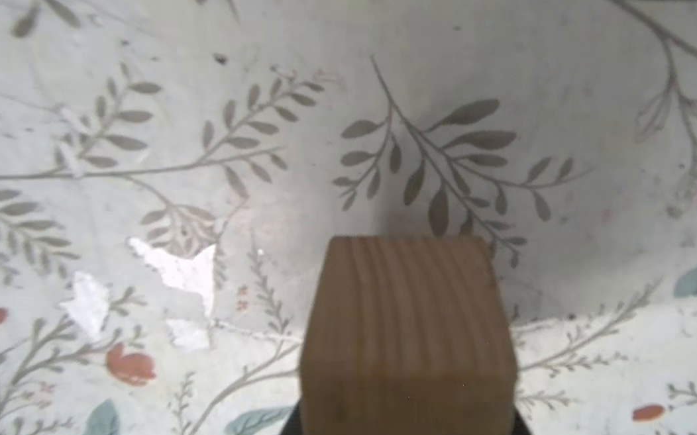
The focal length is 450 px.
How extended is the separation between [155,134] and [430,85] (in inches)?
2.25

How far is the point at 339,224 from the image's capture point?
0.102 meters

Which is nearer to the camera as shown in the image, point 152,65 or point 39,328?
point 152,65

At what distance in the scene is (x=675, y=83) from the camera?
0.080m

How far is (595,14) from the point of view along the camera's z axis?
0.076m

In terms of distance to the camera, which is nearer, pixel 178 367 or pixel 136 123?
pixel 136 123

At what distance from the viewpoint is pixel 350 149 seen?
9.4 centimetres

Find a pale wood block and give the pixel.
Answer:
(406, 386)

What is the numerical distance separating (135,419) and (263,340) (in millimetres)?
44

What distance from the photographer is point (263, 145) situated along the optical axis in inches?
3.76

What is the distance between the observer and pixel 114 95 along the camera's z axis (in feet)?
0.307

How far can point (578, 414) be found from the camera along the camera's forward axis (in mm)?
123

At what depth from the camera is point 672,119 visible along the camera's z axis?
0.273ft

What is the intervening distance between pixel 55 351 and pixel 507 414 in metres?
0.113

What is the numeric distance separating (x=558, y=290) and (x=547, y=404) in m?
0.035

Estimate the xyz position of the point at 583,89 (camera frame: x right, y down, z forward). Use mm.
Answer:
(48, -24, 83)

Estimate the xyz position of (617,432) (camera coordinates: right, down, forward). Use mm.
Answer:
(76, 56, 125)

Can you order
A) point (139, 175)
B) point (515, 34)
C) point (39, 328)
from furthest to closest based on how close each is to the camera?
point (39, 328) → point (139, 175) → point (515, 34)
